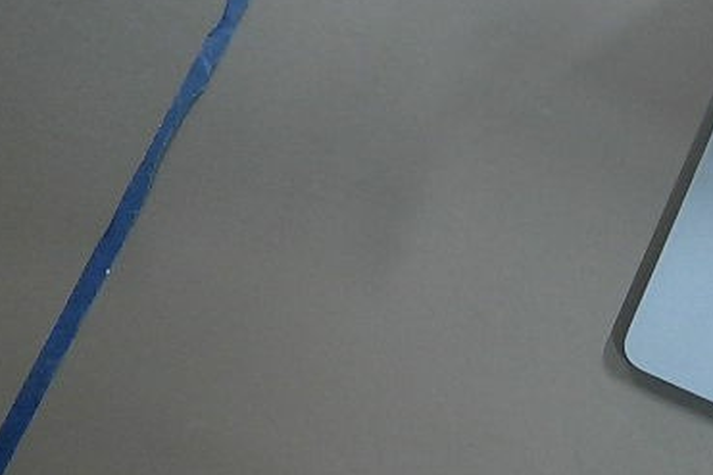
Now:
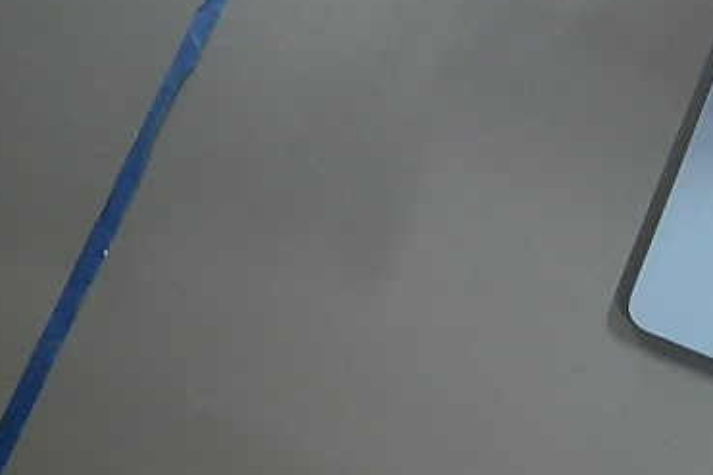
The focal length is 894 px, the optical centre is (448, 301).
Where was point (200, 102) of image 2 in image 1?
[208, 126]
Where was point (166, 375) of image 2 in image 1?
[163, 396]
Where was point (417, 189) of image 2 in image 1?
[420, 220]
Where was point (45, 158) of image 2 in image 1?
[51, 176]
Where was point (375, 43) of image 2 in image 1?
[383, 74]
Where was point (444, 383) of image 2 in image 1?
[439, 414]
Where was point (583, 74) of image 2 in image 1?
[588, 112]
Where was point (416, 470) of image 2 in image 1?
out of view
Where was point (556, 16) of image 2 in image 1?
[563, 54]
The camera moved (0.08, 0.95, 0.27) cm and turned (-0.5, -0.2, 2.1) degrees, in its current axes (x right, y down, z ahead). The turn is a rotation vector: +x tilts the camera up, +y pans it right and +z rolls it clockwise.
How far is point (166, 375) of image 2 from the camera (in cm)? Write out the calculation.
Same point in image 1: (163, 396)
Lens distortion: small
Corrected for the turn = (163, 396) rotated by (0.5, 0.2, -2.1) degrees = (170, 398)
Parallax in y = 398 - 375 = 23 px
Pixels from centre = 398 - 301 = 97 px
Depth = (focal length × move down - pixels from centre × move ahead) / parallax = (894 × 0.95 - 97 × 0.27) / 23 = (849.3 - 26.19) / 23 = 823.11 / 23 = 35.8 cm
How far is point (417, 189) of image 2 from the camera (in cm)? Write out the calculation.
Same point in image 1: (420, 220)
Lens distortion: small
Corrected for the turn = (420, 220) rotated by (0.5, 0.2, -2.1) degrees = (420, 213)
Parallax in y = 213 - 189 = 24 px
Pixels from centre = 213 - 301 = -88 px
Depth = (focal length × move down - pixels from centre × move ahead) / parallax = (894 × 0.95 - (-88) × 0.27) / 24 = (849.3 - (-23.76)) / 24 = 873.06 / 24 = 36.4 cm
